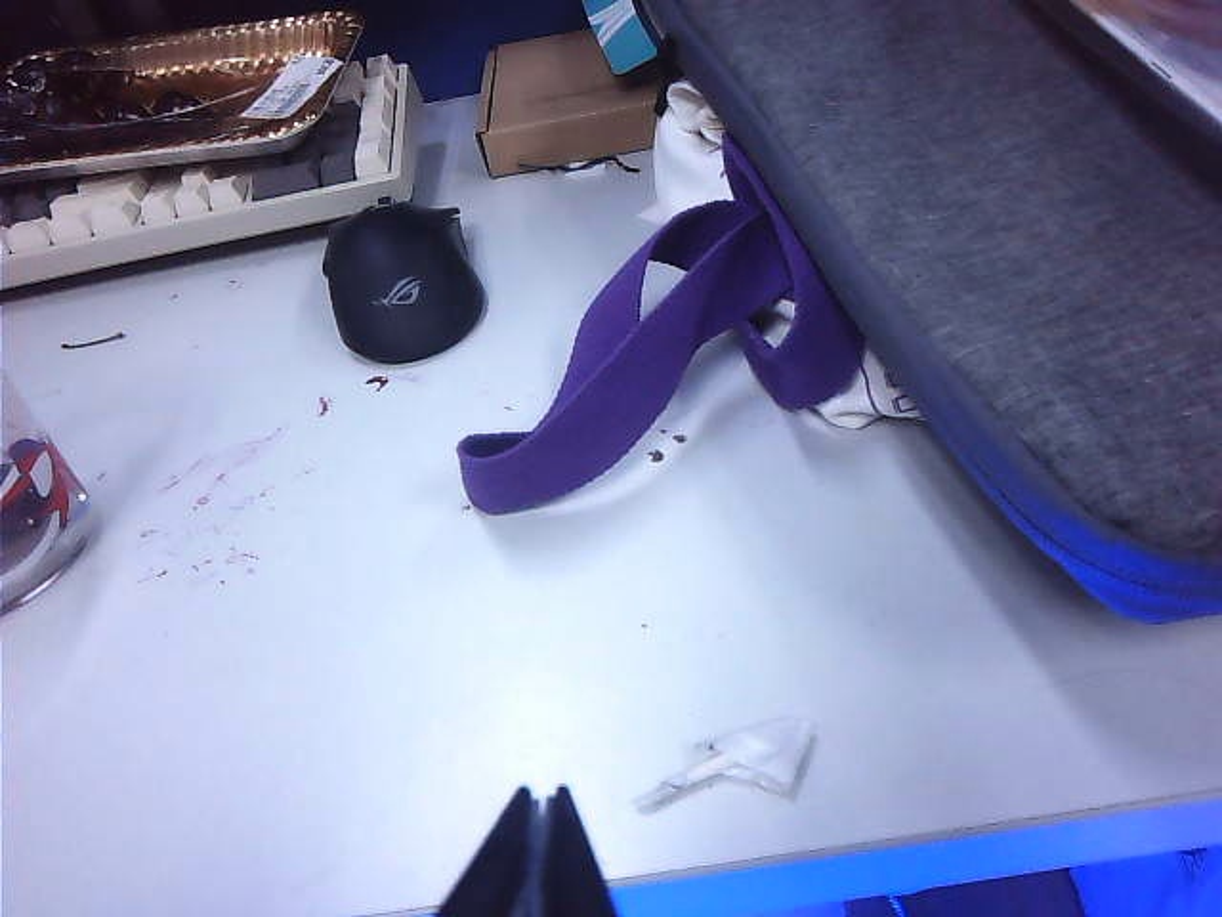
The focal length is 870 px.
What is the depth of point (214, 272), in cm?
48.5
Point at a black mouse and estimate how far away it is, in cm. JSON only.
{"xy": [401, 277], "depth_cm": 38.4}
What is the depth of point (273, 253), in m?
0.49
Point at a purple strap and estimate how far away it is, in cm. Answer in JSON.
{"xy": [736, 247], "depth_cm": 31.1}
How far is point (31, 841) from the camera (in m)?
0.23
